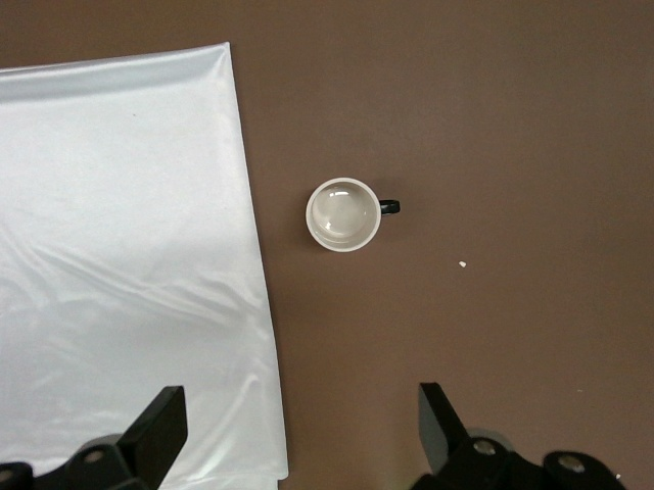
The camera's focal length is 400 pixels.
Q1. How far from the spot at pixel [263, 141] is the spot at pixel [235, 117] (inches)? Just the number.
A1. 2.0

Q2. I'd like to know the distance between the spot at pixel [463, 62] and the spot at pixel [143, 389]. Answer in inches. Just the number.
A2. 27.2

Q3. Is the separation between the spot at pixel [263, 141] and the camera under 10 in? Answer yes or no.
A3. no

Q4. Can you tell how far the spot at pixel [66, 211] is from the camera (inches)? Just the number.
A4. 22.7

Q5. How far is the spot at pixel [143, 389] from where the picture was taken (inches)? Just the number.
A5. 24.6

